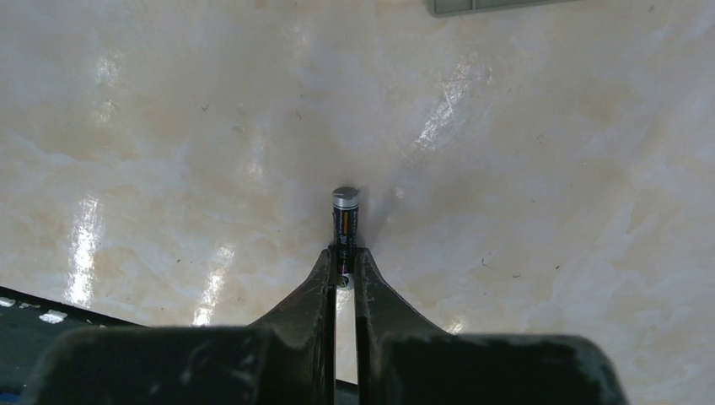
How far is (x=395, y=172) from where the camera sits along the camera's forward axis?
0.441 feet

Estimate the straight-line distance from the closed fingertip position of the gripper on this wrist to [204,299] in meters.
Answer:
0.07

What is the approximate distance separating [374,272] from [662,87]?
0.12m

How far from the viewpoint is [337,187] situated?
0.447 feet

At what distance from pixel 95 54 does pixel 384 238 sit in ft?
0.38

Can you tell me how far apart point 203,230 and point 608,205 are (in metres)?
0.16

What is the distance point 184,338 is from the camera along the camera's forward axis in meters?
0.03

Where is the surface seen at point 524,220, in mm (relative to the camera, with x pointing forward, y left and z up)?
(147, -67, -6)

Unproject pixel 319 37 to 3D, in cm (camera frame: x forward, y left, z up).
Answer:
(11.3, 1.2, 5.2)

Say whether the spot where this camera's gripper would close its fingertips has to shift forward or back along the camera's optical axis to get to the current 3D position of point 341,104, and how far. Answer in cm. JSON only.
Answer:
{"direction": "back", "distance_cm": 2.7}

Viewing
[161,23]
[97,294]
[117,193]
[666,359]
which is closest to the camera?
[161,23]

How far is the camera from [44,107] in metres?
0.12

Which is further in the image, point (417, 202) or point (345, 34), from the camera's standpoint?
point (417, 202)

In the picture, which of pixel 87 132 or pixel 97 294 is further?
pixel 97 294

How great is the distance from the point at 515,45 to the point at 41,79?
15.1 cm

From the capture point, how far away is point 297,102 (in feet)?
0.40

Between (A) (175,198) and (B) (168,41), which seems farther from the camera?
(A) (175,198)

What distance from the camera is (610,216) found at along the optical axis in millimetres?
148

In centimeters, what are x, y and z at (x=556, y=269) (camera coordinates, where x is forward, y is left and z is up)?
(16.0, -8.7, -2.8)

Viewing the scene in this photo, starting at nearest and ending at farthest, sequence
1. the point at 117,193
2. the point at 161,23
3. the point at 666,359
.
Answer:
the point at 161,23, the point at 117,193, the point at 666,359

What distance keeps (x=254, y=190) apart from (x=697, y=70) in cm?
15.9

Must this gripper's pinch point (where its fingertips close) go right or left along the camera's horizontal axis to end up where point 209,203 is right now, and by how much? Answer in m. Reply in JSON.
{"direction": "left", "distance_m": 0.052}

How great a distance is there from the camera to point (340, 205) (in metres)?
0.13

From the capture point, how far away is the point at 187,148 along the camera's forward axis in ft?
0.42

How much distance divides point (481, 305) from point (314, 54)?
12.8cm

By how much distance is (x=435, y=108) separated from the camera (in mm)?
124

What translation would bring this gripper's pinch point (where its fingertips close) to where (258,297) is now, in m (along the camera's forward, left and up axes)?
(0.011, 0.040, -0.020)
